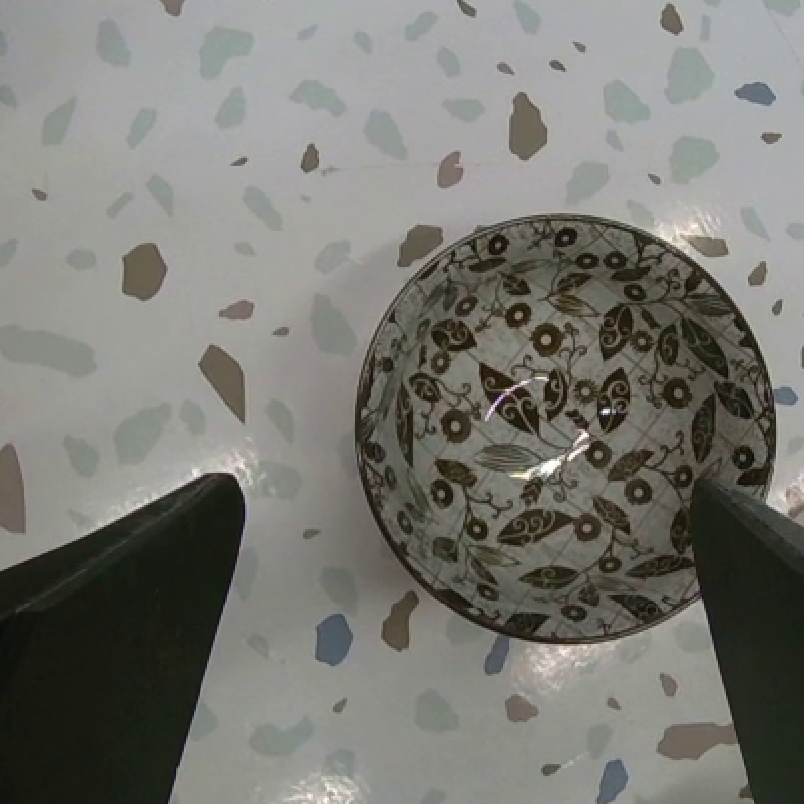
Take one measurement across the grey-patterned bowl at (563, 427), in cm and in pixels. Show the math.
Physical size ≈ 11.7 cm
Edges: (448, 605), (674, 245)
Size in pixels = √((674 - 448)² + (605 - 245)²) = 425 px
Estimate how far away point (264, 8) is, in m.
0.27
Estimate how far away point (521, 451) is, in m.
0.26
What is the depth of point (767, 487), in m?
0.22
